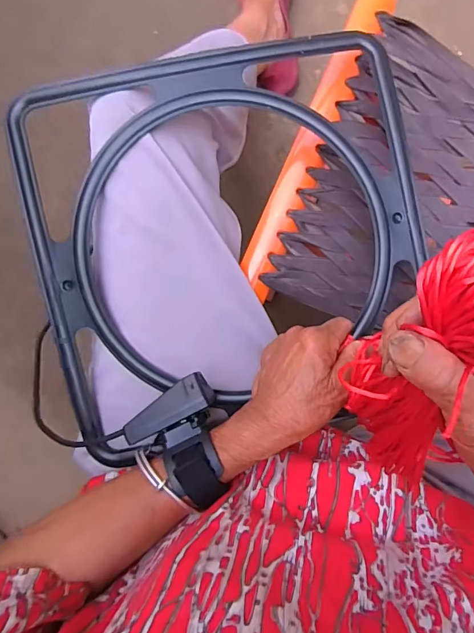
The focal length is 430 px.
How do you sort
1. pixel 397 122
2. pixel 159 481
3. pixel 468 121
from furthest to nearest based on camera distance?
1. pixel 468 121
2. pixel 397 122
3. pixel 159 481

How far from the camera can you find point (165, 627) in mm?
207

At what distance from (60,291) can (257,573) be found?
10.81 inches

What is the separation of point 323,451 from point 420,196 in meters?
0.26

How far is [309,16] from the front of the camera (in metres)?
0.73

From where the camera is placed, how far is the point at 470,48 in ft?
2.33

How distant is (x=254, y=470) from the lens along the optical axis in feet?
1.11

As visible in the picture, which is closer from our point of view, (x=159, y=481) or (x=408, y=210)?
(x=159, y=481)

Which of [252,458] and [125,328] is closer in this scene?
[252,458]

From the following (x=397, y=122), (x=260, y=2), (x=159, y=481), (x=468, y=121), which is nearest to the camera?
(x=159, y=481)

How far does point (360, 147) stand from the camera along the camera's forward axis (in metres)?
0.41

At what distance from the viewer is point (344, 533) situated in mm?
300

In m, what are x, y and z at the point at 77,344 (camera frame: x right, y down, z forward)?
(-0.135, 0.025, 0.395)

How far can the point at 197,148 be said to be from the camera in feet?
1.34

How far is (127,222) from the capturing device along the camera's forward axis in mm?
389

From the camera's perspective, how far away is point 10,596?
258mm

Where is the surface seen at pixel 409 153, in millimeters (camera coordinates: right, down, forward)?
(172, -160, 409)

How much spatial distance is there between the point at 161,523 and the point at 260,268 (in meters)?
0.24

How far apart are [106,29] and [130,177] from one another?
587mm

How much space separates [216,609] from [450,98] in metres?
0.47

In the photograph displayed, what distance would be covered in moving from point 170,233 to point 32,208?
11.0 cm

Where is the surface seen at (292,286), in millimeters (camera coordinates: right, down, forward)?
(58, -29, 426)

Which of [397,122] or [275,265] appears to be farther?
[275,265]
